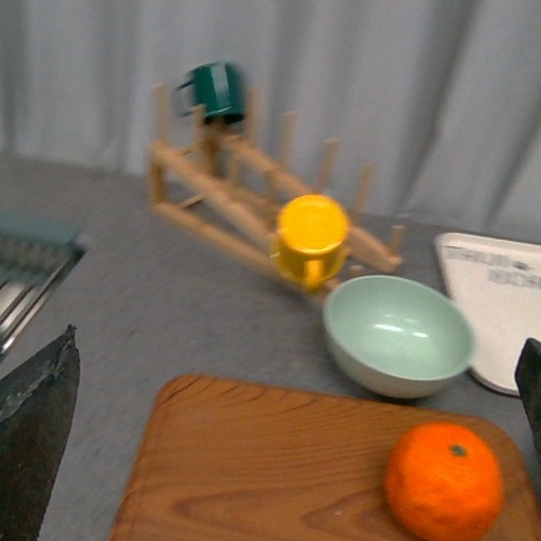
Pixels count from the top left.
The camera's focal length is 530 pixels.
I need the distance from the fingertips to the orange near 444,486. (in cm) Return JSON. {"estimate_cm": 29.2}
